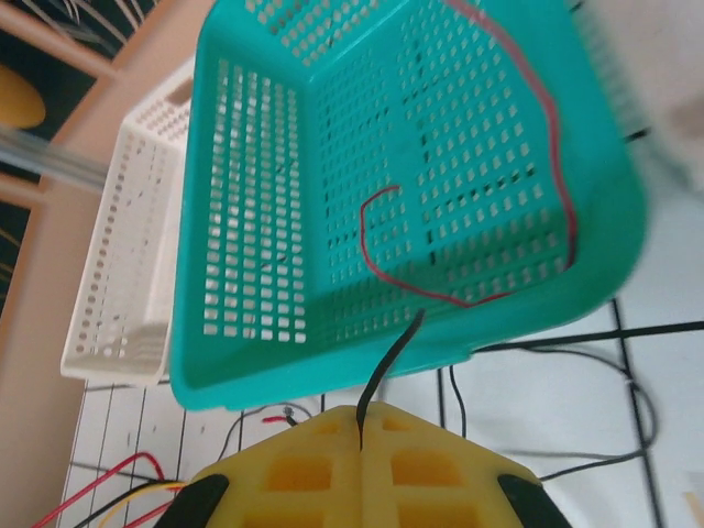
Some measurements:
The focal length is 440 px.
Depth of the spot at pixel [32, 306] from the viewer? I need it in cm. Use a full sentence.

Relative to the camera, the spot at pixel [32, 306] sits at a depth of 68.3cm.

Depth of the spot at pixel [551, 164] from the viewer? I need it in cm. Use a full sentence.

Relative to the camera, the spot at pixel [551, 164] sits at a depth of 24.3cm.

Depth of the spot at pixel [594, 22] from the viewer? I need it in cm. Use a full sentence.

Relative to the camera, the spot at pixel [594, 22] sits at a depth of 24.7cm.

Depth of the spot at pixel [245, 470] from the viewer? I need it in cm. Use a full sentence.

Relative to the camera, the spot at pixel [245, 470] sits at a depth of 6.6cm.

